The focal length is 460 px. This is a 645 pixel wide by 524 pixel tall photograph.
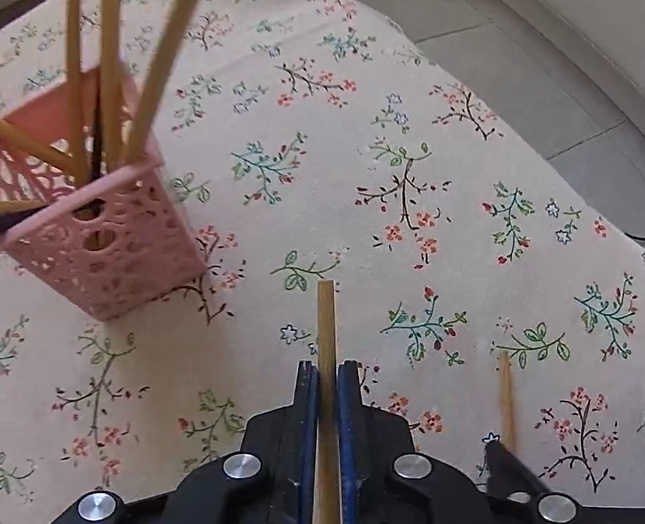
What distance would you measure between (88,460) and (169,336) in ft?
0.260

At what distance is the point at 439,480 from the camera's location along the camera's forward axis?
2.94 inches

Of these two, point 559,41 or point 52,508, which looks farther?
point 559,41

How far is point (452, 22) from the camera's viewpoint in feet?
2.431

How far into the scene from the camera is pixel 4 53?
324 mm

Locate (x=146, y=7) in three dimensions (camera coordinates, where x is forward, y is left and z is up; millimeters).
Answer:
(349, 159, 228)

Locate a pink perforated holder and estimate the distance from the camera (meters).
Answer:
(111, 236), 0.180 meters

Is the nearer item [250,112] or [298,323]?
[298,323]

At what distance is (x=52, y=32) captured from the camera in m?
0.332

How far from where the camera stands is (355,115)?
0.949 feet

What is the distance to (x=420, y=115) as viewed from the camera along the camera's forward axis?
28.9 cm

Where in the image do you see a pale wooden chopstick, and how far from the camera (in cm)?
[327, 323], 14.0 cm

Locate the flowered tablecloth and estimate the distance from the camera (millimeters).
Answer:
(405, 133), 283 millimeters

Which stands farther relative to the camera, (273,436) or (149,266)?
(149,266)

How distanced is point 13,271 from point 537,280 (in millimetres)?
312

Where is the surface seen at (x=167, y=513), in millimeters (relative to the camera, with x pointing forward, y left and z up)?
(65, 25, -41)

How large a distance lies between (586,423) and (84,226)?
9.97 inches

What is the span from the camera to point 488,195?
0.262m

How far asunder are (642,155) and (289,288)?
687mm

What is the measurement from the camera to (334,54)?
31.6 centimetres
